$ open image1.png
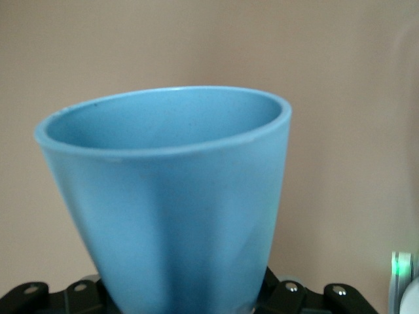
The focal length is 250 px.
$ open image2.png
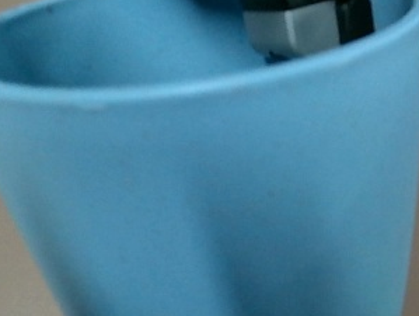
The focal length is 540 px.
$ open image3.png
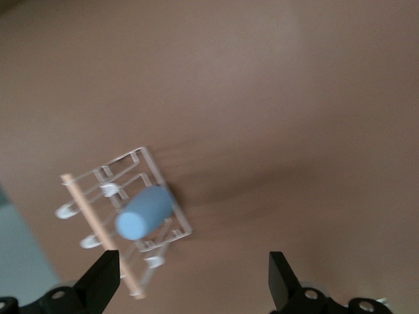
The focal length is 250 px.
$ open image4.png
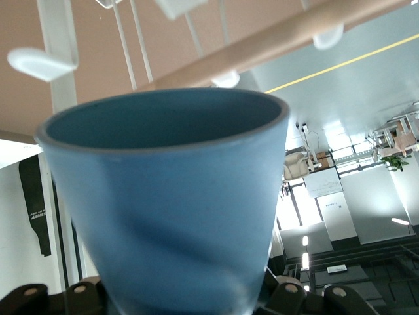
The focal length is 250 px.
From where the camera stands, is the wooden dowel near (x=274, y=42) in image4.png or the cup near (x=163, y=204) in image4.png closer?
cup
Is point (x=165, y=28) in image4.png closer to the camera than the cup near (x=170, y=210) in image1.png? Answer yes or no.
no
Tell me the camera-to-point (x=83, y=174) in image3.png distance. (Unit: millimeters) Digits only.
584
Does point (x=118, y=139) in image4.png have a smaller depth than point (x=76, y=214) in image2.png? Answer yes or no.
no
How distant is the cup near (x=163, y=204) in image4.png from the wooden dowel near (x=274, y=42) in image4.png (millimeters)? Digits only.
104
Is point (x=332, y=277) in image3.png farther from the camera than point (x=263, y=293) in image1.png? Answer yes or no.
yes
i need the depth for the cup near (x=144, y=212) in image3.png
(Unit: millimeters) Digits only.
450
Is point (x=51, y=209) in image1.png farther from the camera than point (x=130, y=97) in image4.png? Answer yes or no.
yes
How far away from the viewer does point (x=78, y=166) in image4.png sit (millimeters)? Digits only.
63
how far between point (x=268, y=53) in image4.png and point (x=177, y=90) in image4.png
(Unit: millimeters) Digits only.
52
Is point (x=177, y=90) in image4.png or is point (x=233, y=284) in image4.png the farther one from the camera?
point (x=177, y=90) in image4.png
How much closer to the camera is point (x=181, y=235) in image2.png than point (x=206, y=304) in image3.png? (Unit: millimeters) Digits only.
550
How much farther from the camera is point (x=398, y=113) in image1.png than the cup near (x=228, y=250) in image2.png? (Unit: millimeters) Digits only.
451
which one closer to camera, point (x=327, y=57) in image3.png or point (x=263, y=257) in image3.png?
point (x=327, y=57) in image3.png
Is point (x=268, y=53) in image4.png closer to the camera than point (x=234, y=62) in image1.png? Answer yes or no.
yes
